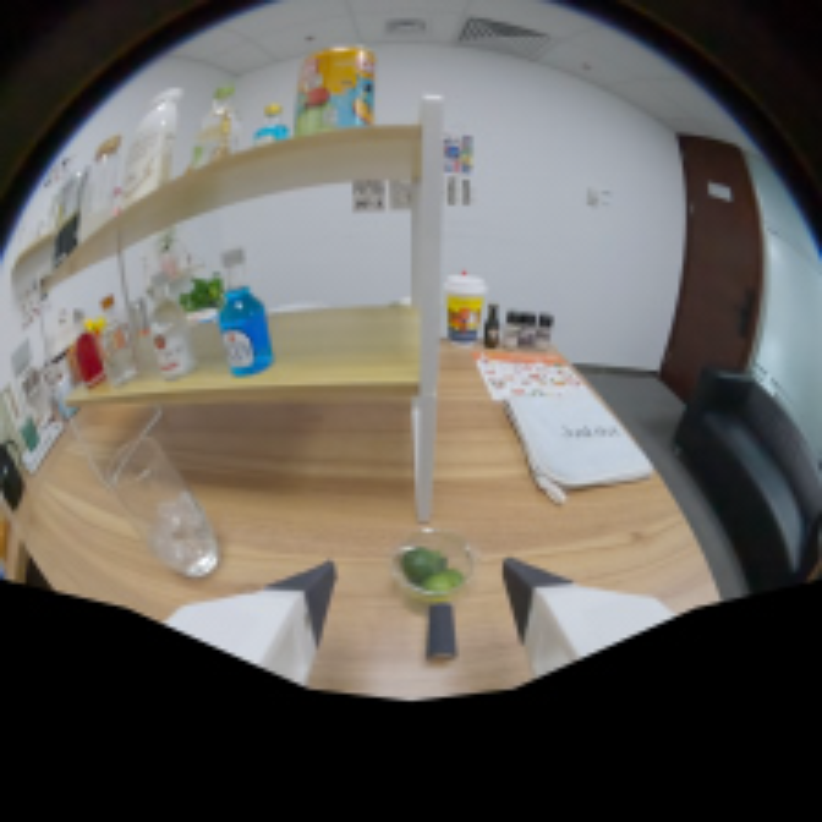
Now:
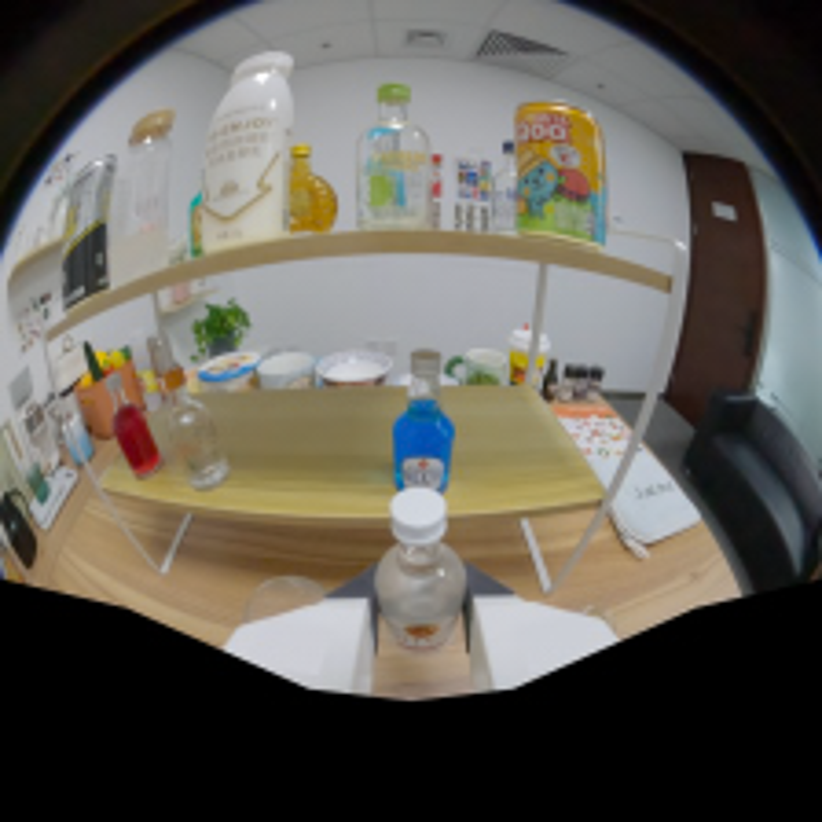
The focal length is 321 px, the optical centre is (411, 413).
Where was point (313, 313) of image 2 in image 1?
[298, 285]
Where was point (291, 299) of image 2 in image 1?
[277, 271]
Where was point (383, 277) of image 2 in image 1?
[365, 248]
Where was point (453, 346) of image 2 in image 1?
hidden
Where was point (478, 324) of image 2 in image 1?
hidden
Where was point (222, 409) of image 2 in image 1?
hidden
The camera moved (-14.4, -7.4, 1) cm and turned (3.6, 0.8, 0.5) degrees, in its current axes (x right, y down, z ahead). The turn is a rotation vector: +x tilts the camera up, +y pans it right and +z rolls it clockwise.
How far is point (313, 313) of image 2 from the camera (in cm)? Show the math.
Same point in image 1: (298, 285)
Lens distortion: too large to triangulate
Estimated depth: about 190.8 cm
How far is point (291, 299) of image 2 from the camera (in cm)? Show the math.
Same point in image 1: (277, 271)
Lens distortion: too large to triangulate
Estimated depth: about 184.9 cm
